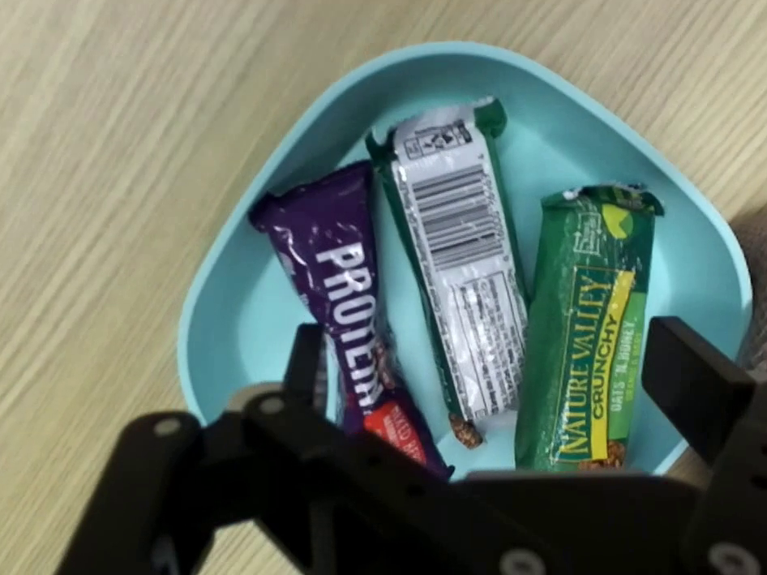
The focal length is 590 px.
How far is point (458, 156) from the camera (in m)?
0.199
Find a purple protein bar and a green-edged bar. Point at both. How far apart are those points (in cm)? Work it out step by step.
Purple protein bar: pixel (328, 233), depth ~ 20.3 cm
Green-edged bar: pixel (458, 225), depth ~ 20.3 cm
Gap in the image plane ~ 4.5 cm
Depth gap = 20.3 - 20.3 = 0.0 cm
Straight-line distance = sqrt(gap in the image plane**2 + depth gap**2) = sqrt(4.5**2 + 0.0**2) = 4.5 cm
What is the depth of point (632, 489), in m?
0.090
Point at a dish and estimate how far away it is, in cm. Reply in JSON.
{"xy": [458, 50], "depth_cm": 18.8}
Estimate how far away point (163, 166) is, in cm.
22.9
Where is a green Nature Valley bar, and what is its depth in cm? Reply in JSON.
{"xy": [576, 340], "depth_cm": 19.8}
